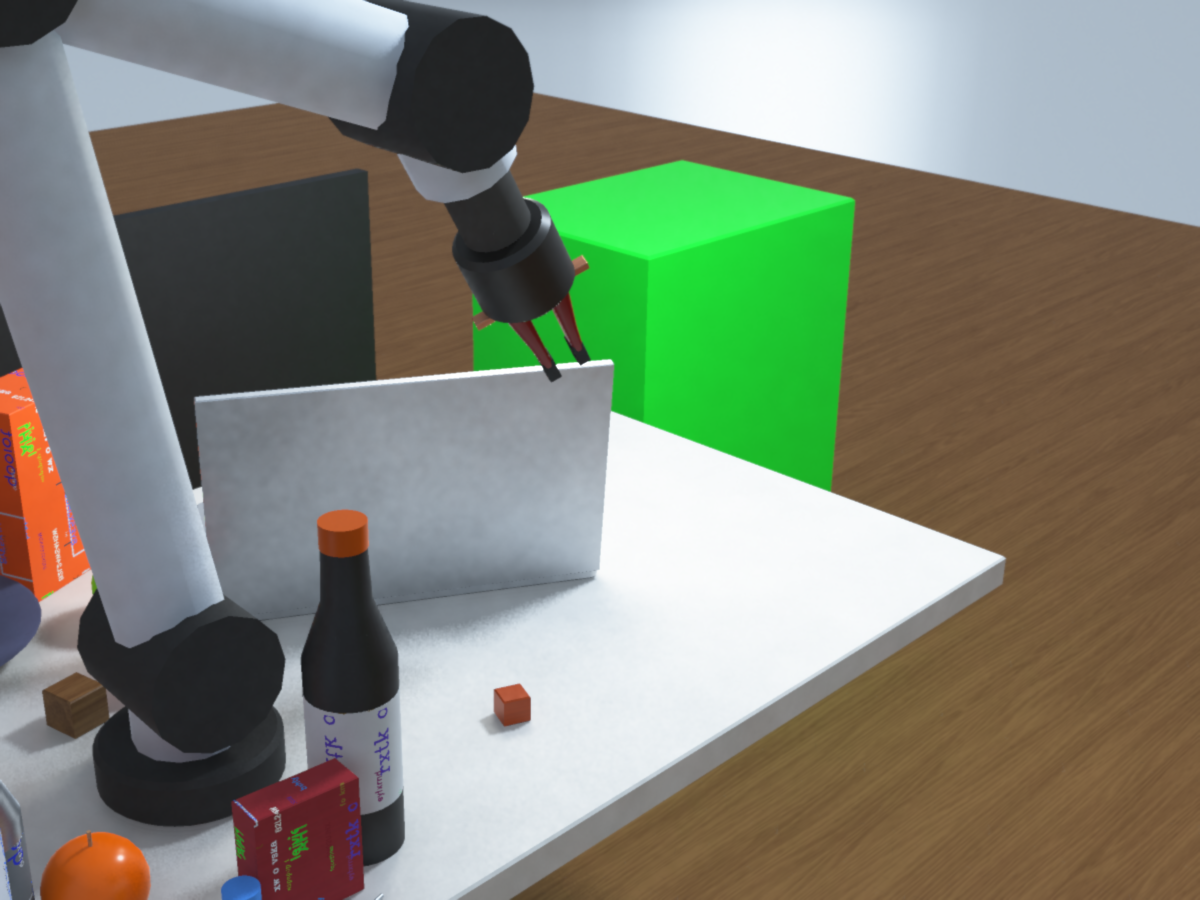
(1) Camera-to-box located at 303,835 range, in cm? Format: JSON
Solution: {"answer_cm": 92.7}
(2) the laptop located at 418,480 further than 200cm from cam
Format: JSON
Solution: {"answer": false}
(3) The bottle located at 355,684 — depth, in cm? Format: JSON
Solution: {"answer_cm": 94.2}
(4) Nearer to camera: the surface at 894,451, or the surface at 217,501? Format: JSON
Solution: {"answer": "surface at 217,501"}
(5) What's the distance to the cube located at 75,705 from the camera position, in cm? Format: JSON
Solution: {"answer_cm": 111.1}
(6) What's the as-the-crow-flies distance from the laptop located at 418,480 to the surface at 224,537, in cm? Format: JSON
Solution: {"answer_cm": 15.8}
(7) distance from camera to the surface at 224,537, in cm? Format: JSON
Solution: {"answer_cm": 122.9}
